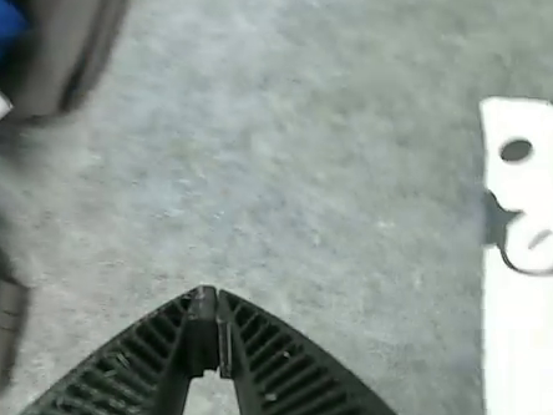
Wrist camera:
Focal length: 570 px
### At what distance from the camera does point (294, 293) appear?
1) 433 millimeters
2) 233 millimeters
2

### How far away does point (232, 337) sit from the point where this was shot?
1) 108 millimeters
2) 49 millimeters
1

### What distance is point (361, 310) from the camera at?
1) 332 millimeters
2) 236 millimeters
2

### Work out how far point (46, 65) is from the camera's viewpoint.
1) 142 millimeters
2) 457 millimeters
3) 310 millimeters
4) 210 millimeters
4

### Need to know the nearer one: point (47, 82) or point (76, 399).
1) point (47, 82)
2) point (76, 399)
2

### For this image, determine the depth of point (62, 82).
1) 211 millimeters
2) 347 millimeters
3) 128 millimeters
1

